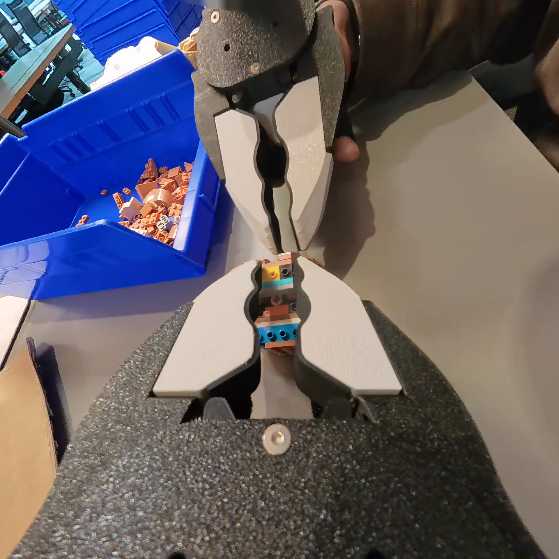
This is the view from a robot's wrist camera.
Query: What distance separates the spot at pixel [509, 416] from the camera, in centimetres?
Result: Roughly 12.3 cm.
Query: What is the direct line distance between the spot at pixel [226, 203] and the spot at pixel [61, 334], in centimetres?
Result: I'd say 23.9 cm.
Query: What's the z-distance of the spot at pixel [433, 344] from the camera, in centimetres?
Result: Approximately 14.7 cm.
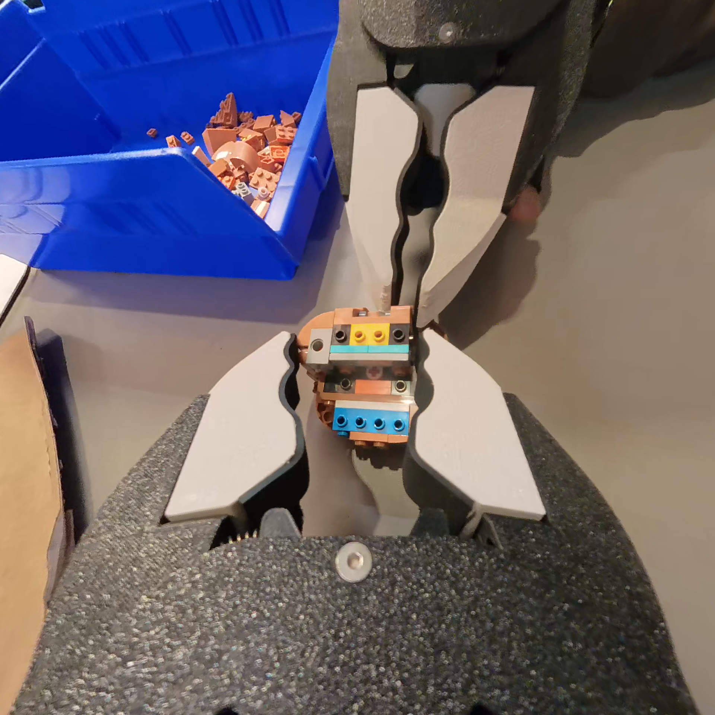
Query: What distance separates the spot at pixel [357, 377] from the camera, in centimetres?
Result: Roughly 13.3 cm.
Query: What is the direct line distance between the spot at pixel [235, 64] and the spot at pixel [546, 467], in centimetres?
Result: I'd say 36.7 cm.
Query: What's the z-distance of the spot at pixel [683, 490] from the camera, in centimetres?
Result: Approximately 12.6 cm.
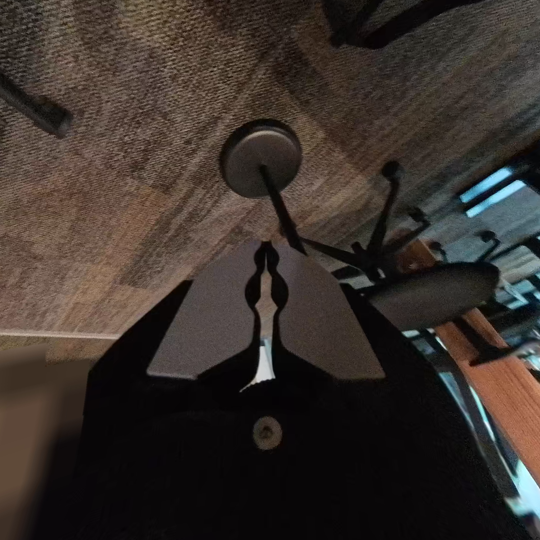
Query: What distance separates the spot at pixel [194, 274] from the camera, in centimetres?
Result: Roughly 109.0 cm.
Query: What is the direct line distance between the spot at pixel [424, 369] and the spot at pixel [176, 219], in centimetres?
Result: I'd say 85.2 cm.
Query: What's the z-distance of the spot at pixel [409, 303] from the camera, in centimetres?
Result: Approximately 76.3 cm.
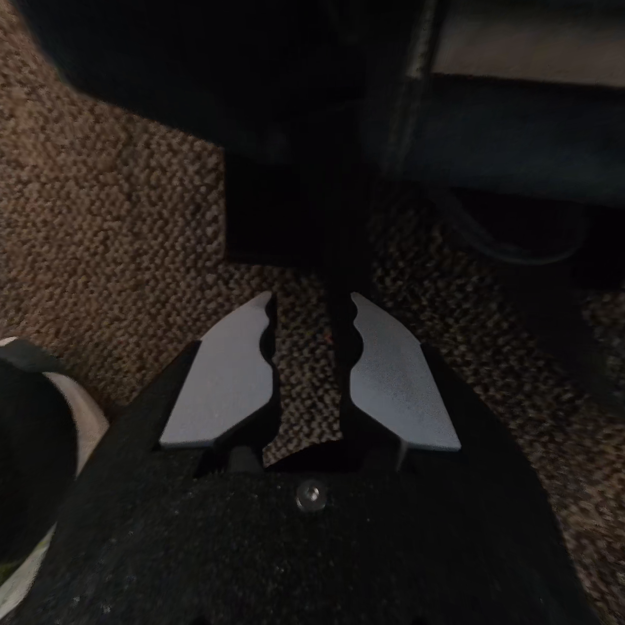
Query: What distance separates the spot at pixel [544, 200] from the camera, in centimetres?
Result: Roughly 11.7 cm.
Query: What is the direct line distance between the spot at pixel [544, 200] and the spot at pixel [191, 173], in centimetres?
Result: I'd say 19.1 cm.
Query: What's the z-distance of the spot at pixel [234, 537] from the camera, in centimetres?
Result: Approximately 4.4 cm.
